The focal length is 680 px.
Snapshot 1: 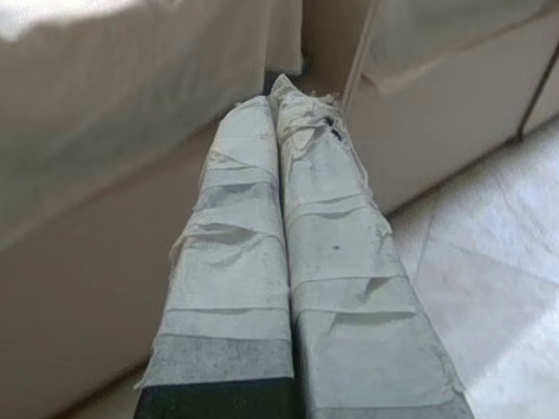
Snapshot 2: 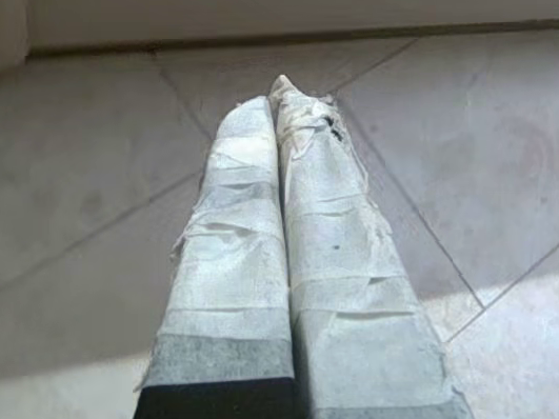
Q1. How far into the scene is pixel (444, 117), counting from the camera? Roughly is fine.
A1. 97 cm

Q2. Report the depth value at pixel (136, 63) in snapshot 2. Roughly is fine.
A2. 84 cm

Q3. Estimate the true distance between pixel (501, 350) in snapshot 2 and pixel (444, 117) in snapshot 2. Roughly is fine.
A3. 32 cm

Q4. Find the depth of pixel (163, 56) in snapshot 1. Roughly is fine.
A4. 78 cm

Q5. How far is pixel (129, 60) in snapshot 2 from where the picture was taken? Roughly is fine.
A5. 83 cm

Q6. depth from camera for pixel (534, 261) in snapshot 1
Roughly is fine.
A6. 150 cm

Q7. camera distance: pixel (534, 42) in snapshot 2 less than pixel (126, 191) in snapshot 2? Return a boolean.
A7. false

